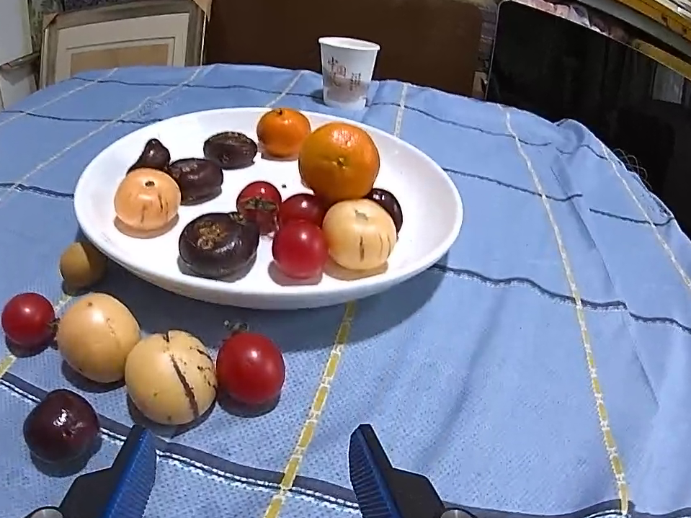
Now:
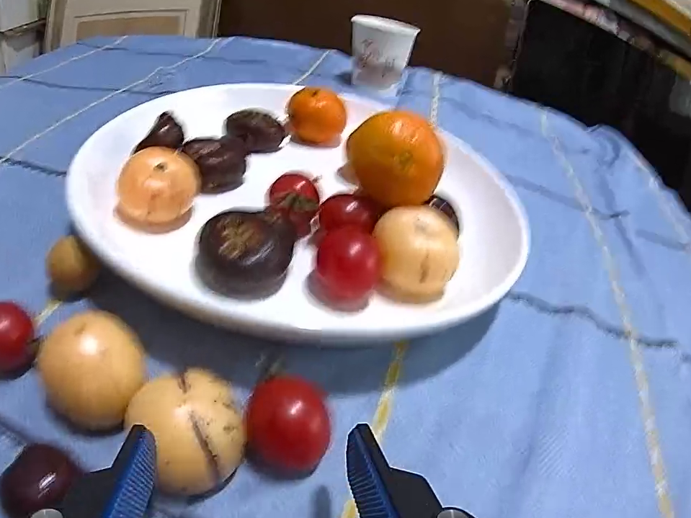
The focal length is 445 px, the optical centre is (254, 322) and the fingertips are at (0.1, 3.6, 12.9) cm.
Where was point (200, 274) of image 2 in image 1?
[184, 263]
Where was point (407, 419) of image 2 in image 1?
[354, 369]
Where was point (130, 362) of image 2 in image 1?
[128, 328]
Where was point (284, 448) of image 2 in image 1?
[246, 384]
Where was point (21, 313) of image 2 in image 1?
[43, 300]
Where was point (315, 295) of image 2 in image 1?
[275, 273]
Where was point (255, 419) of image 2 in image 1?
[225, 366]
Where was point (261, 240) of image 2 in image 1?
[228, 235]
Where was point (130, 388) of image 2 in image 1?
[128, 346]
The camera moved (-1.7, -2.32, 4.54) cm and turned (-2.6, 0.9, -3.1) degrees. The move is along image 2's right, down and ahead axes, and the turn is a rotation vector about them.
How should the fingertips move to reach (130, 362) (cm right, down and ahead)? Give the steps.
Match in image 1: (128, 328)
Lens distortion: small
Without the rotation = (128, 328) rotated by (2.6, -0.9, 3.1) degrees = (121, 301)
Parallax in y = 301 − 362 = -61 px
Pixels from centre = 301 − 322 = -21 px
Depth = (focal length × move down − pixels from centre × move ahead) ÷ parallax = (445 × (-2.32) − (-21) × 4.54) ÷ (-61) = (-1032.4 − (-95.34)) ÷ (-61) = -937.06 ÷ (-61) = 15.4 cm
Right of the camera = (x − centre x) × depth ÷ focal length = (130 − 254) × 15.4 ÷ 445 = -4.3 cm
Down from the camera = (y − centre y) × depth ÷ focal length = (362 − 322) × 15.4 ÷ 445 = 1.4 cm
Offset = (right, down, depth) − fingertips = (-4.3, 1.4, 15.4) − (0.1, 3.6, 12.9) = (-4.4, -2.2, 2.5) cm
If I closed now, would that point be between the fingertips? no
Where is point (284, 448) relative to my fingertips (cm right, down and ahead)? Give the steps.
Match in image 1: (246, 384)
Lens distortion: small
Without the rotation = (246, 384) rotated by (2.6, -0.9, 3.1) degrees = (236, 363)
Parallax in y = 363 − 448 = -85 px
Pixels from centre = 363 − 322 = 41 px
Depth = (focal length × move down − pixels from centre × move ahead) ÷ parallax = (445 × (-2.32) − 41 × 4.54) ÷ (-85) = (-1032.4 − 186.14) ÷ (-85) = -1218.54 ÷ (-85) = 14.3 cm
Right of the camera = (x − centre x) × depth ÷ focal length = (284 − 254) × 14.3 ÷ 445 = 1.0 cm
Down from the camera = (y − centre y) × depth ÷ focal length = (448 − 322) × 14.3 ÷ 445 = 4.0 cm
Offset = (right, down, depth) − fingertips = (1.0, 4.0, 14.3) − (0.1, 3.6, 12.9) = (0.9, 0.4, 1.4) cm
If I closed now, would that point be between the fingertips? maybe
